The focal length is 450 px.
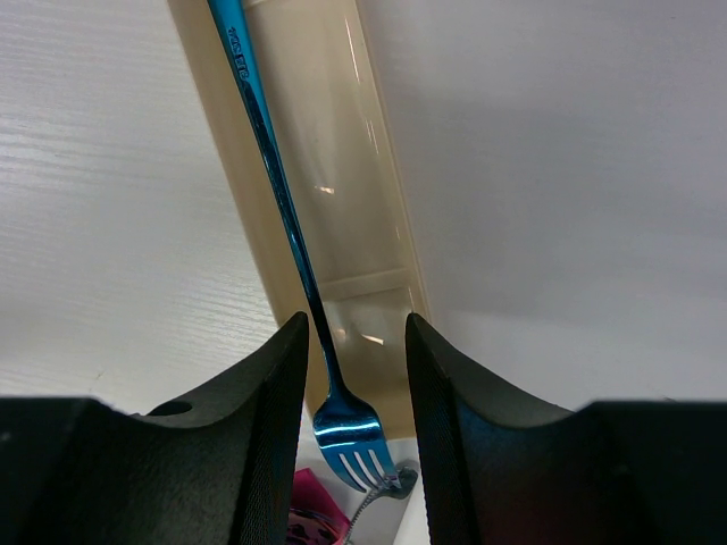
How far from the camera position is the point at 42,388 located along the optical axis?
195mm

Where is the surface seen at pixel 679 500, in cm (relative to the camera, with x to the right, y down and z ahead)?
(2.2, 1.5, 3.0)

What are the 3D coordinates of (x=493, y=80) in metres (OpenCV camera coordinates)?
(0.039, -0.059, 0.135)

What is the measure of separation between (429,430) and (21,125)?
172 mm

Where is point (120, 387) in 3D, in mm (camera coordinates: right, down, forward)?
(-104, 48, 189)

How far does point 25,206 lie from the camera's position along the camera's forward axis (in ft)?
0.545

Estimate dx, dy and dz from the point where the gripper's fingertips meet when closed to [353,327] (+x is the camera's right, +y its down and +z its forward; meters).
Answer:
(0.000, 0.000, 0.009)

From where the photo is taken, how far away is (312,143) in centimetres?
14.1

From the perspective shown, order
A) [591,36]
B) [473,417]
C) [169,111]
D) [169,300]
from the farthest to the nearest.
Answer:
[169,300] → [169,111] → [591,36] → [473,417]

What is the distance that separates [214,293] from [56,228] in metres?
0.065

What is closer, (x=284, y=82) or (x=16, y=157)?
(x=284, y=82)

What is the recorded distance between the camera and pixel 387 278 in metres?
0.153

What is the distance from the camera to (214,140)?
15.0 cm

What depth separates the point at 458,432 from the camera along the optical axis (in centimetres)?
7.1

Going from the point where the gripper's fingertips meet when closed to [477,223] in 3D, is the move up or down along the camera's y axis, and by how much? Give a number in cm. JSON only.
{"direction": "up", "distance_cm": 3.6}

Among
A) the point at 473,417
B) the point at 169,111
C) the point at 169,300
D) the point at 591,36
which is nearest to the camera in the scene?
the point at 473,417

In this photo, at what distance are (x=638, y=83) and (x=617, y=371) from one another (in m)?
0.098

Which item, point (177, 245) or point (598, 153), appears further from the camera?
point (177, 245)

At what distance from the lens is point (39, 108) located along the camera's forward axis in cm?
15.3

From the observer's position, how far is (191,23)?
0.454ft

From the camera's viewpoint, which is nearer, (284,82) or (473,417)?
(473,417)

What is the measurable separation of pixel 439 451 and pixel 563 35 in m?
0.120

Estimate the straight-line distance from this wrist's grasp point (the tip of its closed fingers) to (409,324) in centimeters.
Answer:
1.9

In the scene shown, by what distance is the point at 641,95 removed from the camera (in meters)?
0.132

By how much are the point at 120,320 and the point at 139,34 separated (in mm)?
106

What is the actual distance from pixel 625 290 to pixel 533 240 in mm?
37

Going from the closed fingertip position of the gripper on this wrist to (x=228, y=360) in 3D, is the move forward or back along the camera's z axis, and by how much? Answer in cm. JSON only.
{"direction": "forward", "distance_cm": 2.9}
